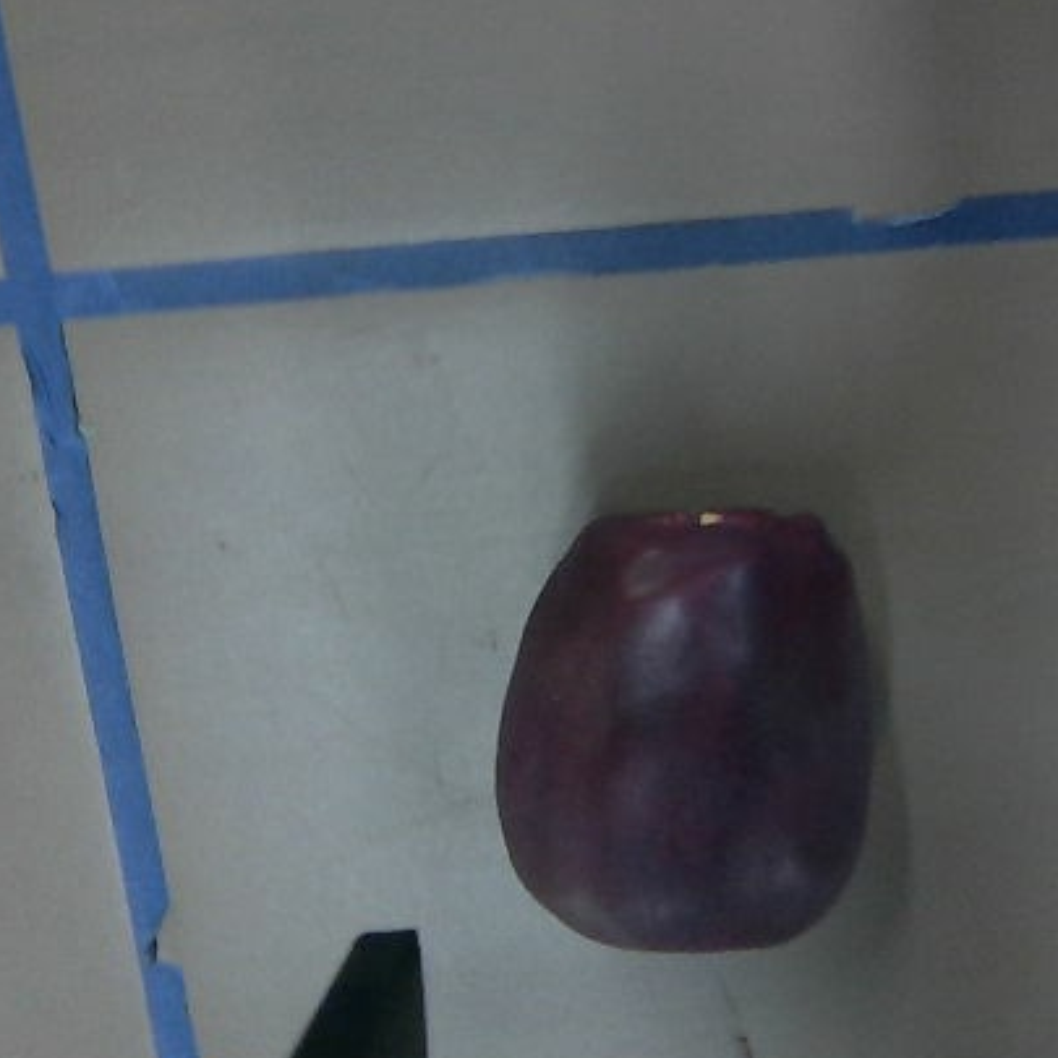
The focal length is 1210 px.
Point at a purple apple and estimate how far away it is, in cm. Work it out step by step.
Location: (688, 706)
Endpoints: (684, 513), (684, 949)
Size in pixels = 949 − 513 = 436 px
Physical size ≈ 8.1 cm
Distance = focal length × physical size / size in pixels = 1210 × 8.1 / 436 = 22.5 cm
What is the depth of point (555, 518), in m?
0.270
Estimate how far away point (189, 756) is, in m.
0.281
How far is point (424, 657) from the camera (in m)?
0.276
